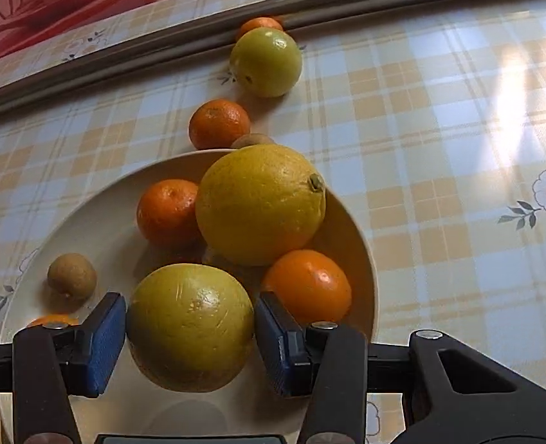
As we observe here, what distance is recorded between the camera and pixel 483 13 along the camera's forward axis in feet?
1.017

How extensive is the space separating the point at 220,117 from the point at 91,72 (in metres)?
0.178

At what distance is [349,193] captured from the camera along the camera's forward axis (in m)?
0.256

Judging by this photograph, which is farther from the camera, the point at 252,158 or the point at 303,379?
the point at 252,158

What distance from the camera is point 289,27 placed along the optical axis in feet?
1.142

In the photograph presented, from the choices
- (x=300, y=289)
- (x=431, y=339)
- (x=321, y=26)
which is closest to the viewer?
(x=431, y=339)

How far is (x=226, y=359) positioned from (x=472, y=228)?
0.151 m

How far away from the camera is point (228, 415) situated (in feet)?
0.647

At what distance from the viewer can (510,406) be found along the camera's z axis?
66mm

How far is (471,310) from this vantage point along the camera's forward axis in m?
0.200

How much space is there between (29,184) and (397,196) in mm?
273

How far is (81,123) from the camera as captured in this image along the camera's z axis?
0.371 metres

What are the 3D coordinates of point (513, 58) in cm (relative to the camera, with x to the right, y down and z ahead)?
(16.4, -10.3, 27.7)

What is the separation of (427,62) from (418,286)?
16.1cm

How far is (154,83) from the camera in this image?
14.68 inches

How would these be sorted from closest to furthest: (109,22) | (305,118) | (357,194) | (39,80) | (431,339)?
(431,339) → (357,194) → (305,118) → (39,80) → (109,22)

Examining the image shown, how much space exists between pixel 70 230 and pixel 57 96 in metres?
0.204

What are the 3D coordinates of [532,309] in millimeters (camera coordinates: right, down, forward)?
(117, 39, 190)

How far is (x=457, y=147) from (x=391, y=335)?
0.113 m

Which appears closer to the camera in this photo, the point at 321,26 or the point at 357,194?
the point at 357,194

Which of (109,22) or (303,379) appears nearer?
(303,379)

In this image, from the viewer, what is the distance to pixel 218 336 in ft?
0.405

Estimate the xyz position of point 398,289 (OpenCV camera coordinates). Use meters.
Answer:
(0.058, 0.031, 0.217)
